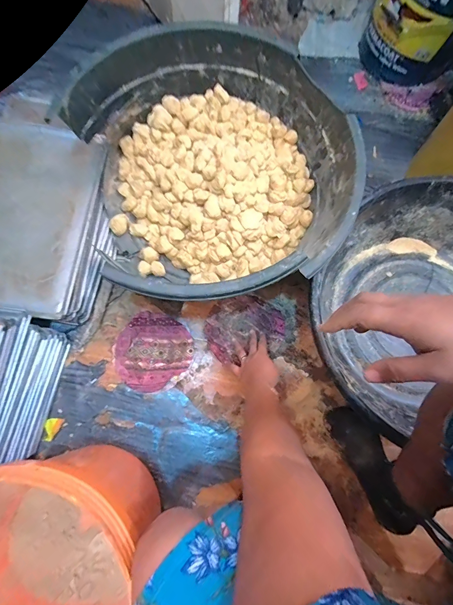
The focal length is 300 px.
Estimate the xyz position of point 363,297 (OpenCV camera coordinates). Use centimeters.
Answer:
(13.2, -0.5, 28.5)

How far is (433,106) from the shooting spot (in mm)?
863

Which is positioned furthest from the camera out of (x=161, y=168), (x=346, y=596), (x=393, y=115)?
(x=393, y=115)

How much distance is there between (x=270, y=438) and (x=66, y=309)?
0.49m

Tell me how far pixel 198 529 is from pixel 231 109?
82.4 centimetres

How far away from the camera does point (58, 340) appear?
0.62 m

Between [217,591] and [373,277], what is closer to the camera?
[217,591]

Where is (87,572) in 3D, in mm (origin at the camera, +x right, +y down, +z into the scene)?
(-258, 502, 553)

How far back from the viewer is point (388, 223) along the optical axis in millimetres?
706

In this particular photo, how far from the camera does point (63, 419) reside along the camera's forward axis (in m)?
0.62

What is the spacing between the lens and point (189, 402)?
0.66m

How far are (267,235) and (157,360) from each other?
0.38 m

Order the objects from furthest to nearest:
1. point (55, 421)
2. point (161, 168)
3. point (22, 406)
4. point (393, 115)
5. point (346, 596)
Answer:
point (393, 115) > point (161, 168) > point (55, 421) > point (22, 406) > point (346, 596)

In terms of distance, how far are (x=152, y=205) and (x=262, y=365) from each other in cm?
45.1

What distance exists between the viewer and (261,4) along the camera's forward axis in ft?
3.14

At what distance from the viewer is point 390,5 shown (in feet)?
2.44

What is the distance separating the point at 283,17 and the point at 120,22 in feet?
1.70

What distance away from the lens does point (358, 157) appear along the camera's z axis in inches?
22.18

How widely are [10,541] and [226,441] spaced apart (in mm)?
412

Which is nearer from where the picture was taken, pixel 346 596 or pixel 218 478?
pixel 346 596

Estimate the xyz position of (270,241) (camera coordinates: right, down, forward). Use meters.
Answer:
(0.103, -0.144, 0.700)

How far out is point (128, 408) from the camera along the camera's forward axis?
0.64 m

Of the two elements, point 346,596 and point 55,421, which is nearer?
point 346,596
